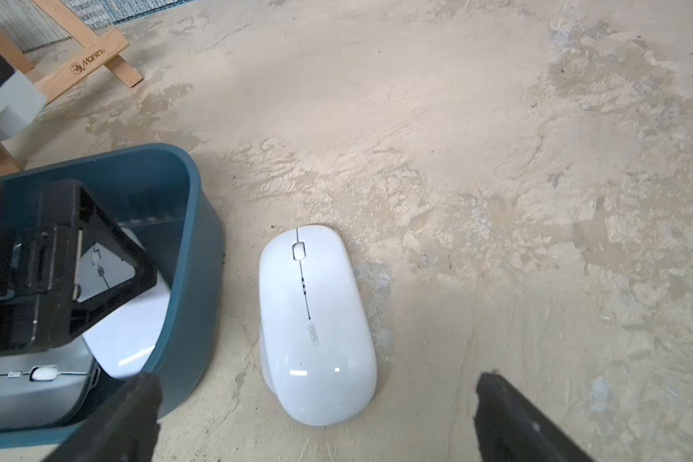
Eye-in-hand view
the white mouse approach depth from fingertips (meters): 0.069
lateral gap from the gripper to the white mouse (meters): 0.001 to the left
